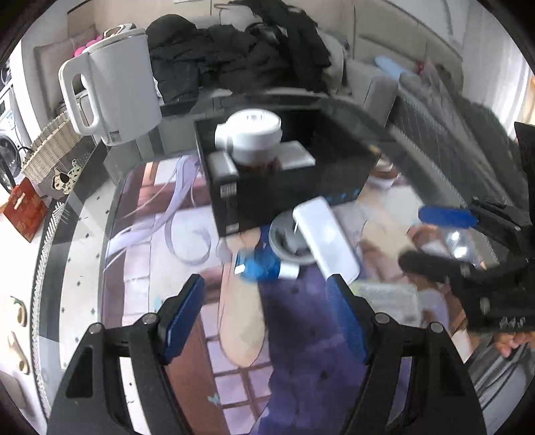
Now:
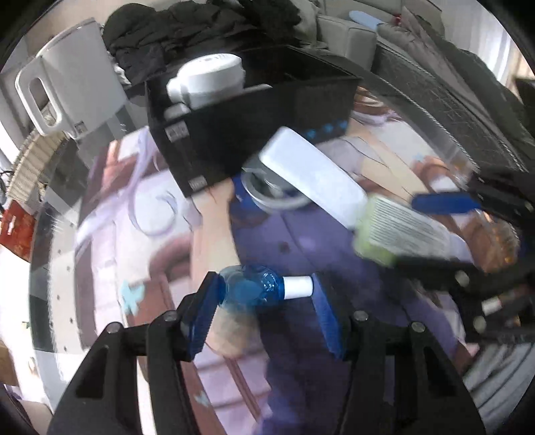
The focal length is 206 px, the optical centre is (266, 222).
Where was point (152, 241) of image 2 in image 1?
[186, 268]
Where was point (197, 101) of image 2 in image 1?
[240, 155]
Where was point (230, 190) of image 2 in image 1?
[258, 237]
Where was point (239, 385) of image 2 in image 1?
[247, 390]
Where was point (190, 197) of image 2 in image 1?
[224, 238]
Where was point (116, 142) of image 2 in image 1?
[152, 164]
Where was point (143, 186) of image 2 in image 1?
[180, 217]
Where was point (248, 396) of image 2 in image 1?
[252, 399]
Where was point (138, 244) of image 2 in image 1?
[173, 267]
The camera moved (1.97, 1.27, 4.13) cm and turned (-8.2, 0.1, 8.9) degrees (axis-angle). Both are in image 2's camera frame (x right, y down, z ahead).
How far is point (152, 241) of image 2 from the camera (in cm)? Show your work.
Match in image 1: (186, 268)
Lens distortion: too large to triangulate
Estimated depth ≈ 14.1 cm
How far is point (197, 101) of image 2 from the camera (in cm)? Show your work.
Match in image 1: (240, 155)
Lens distortion: too large to triangulate
Estimated depth ≈ 15.2 cm
